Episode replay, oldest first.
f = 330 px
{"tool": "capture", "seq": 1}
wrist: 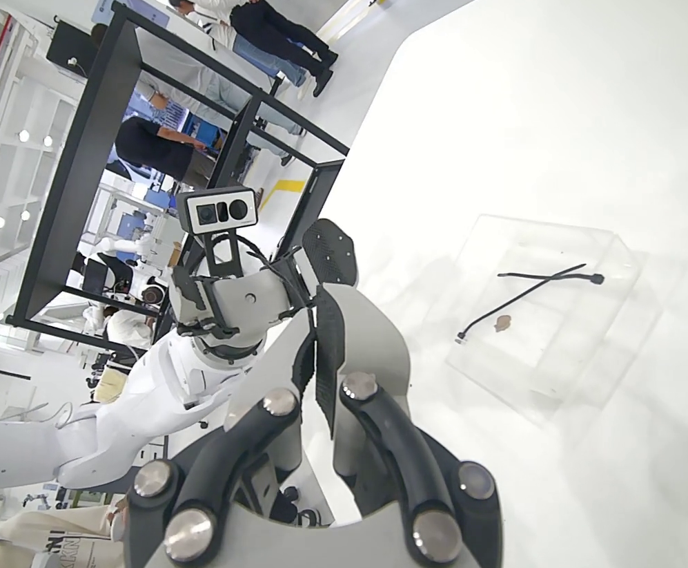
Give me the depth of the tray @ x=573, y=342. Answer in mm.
About 203 millimeters
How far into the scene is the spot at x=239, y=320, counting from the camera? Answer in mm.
About 250 millimeters
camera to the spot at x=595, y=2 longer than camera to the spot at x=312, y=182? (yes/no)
No
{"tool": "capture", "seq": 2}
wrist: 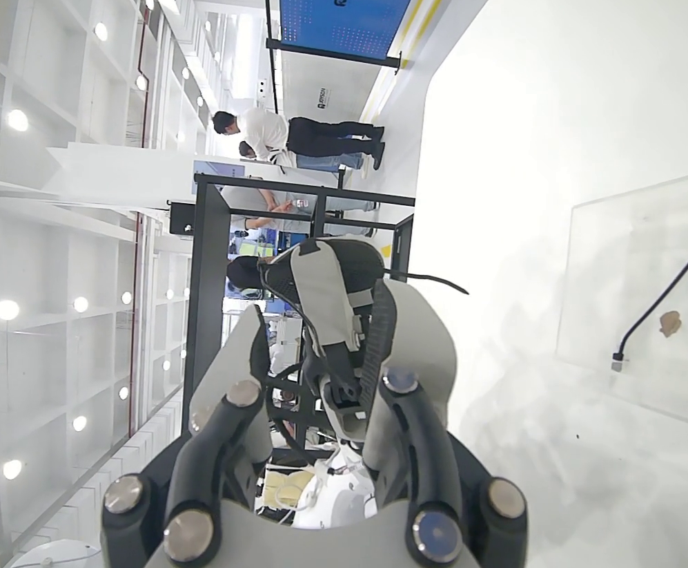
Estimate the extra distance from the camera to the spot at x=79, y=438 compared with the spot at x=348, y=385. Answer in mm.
About 3466 millimeters
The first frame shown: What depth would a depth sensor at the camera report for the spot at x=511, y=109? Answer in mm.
About 301 millimeters
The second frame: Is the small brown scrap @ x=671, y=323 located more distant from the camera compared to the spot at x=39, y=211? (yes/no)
No
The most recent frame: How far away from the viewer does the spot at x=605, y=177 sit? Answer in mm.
About 217 millimeters
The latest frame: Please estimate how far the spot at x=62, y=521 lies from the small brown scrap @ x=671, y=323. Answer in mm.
About 4781 millimeters
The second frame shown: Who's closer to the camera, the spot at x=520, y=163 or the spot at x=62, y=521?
The spot at x=520, y=163
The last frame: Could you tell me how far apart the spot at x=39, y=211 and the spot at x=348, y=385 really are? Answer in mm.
About 4020 millimeters
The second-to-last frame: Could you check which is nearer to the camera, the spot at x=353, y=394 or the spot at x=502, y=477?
The spot at x=353, y=394
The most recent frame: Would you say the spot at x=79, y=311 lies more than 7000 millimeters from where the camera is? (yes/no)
No
